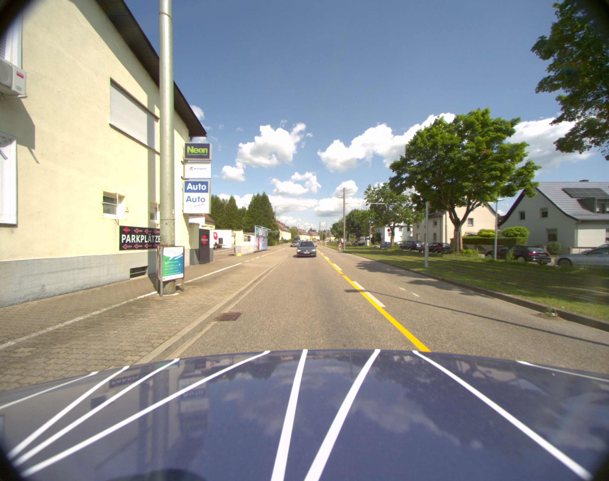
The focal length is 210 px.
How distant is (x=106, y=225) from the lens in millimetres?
6483

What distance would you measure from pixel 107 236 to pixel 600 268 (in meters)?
21.8

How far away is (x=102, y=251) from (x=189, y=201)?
4.51 m

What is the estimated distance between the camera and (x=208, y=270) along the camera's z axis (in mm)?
10810

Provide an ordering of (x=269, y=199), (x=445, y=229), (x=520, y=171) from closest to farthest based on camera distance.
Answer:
(x=520, y=171), (x=445, y=229), (x=269, y=199)

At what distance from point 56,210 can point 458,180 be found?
90.6ft

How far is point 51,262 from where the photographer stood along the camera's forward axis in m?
5.09

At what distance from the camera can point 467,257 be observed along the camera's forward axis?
19495mm

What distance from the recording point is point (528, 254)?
49.0ft

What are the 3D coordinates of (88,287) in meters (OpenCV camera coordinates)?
(-5.98, 1.22, 5.89)

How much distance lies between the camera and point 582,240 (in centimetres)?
2316

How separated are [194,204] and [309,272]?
652 centimetres

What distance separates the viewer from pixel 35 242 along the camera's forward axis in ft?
15.7

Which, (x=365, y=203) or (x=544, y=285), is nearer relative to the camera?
(x=544, y=285)

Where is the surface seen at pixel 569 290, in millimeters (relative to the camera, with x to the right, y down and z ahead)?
(9112, 1636, 7388)

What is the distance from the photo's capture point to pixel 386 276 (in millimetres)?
9757

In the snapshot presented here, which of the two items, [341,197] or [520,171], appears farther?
[341,197]

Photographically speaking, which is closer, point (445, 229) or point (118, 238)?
point (118, 238)

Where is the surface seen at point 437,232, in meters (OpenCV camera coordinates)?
(26.79, -2.11, 43.40)

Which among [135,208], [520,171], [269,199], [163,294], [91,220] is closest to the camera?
[163,294]

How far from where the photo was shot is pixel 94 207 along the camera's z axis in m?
6.09

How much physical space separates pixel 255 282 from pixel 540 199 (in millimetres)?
36647

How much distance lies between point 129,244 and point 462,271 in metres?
15.0
